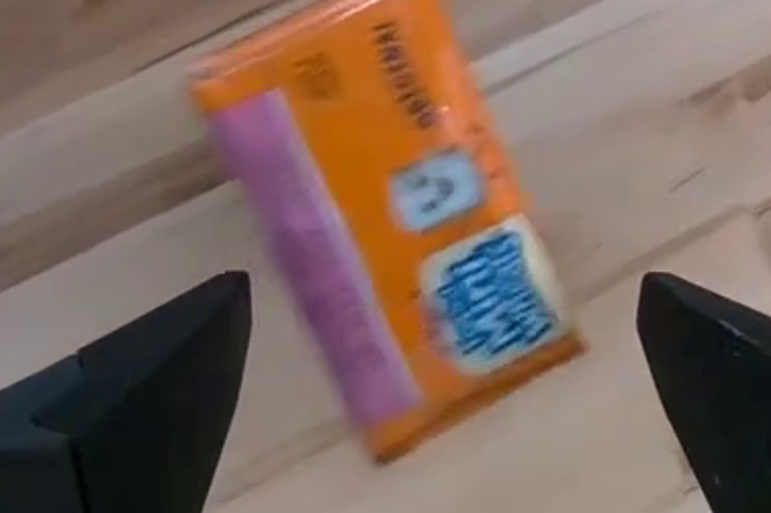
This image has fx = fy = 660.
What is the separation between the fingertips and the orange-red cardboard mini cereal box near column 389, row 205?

About 2.0cm straight-line.

